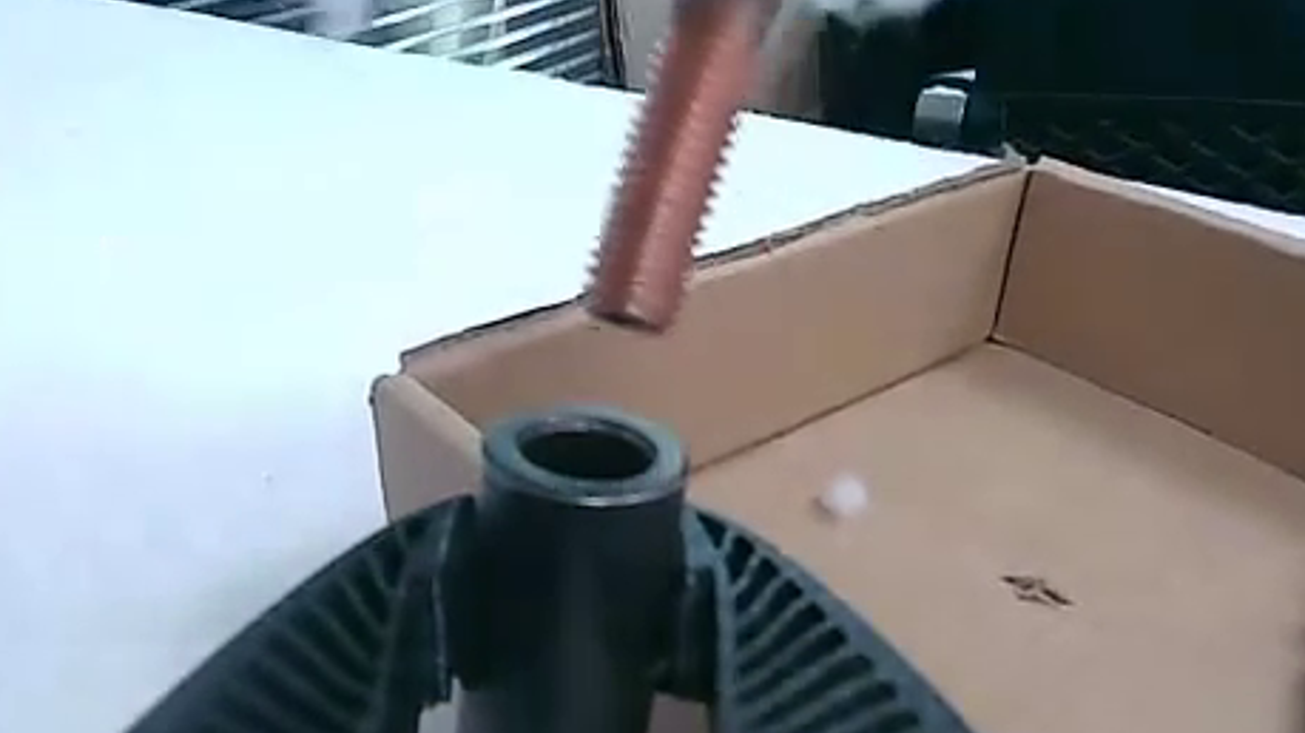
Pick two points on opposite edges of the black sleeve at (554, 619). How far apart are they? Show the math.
Physical size ≈ 2.1 cm
Edge pixels: (447, 613), (677, 627)
Apparent size = √((677 - 447)² + (627 - 613)²) = 230 px
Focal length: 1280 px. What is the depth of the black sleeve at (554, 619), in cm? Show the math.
Depth = focal length × physical size / apparent size = 1280 × 2.1 / 230 = 11.7 cm
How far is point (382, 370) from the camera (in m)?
0.27
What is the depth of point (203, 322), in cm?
29.0
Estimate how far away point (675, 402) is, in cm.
20.8
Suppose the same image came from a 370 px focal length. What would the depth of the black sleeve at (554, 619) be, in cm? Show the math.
Depth = focal length × physical size / apparent size = 370 × 2.1 / 230 = 3.4 cm
